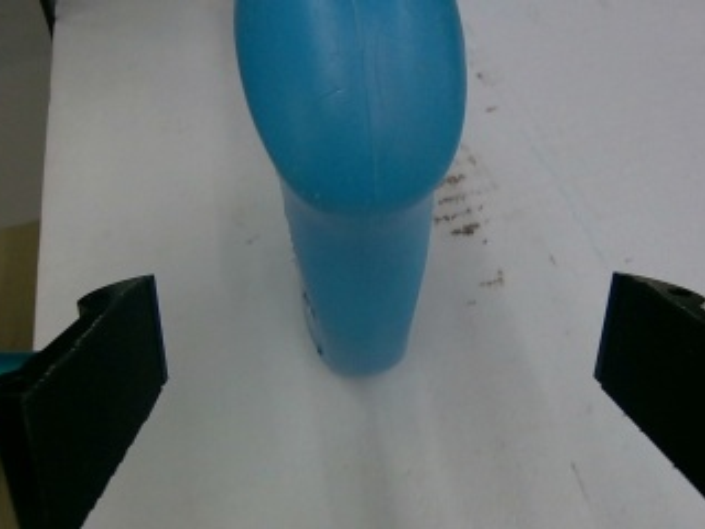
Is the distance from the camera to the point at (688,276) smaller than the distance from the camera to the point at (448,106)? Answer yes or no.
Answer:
No
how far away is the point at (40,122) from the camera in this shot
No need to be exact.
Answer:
1141 mm
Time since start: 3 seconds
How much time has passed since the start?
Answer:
3 seconds have passed since the start.
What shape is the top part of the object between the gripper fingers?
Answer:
Rounded, like an oval
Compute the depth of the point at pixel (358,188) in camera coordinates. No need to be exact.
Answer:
100 mm
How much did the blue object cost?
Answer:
I can't tell its price from the photo.
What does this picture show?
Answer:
A smooth blue object, wider at the top than at the bottom, is on a marked white surface between two black gripper fingers.
